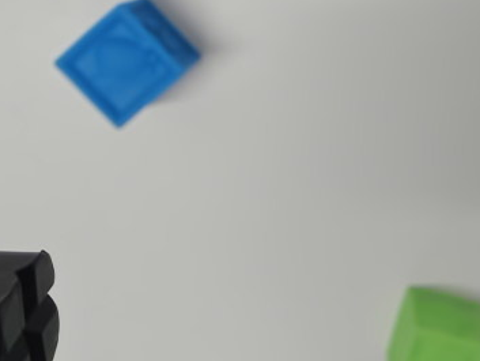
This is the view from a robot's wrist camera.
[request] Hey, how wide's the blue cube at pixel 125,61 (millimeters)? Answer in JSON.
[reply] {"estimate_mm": 71}
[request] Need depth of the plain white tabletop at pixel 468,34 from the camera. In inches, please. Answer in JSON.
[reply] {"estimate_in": 17.6}
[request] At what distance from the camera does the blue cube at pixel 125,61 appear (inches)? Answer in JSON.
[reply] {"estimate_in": 16.0}
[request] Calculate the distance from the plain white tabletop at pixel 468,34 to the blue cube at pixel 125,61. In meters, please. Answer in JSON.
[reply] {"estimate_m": 0.214}
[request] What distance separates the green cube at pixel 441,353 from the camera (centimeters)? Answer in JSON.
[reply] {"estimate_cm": 43.4}
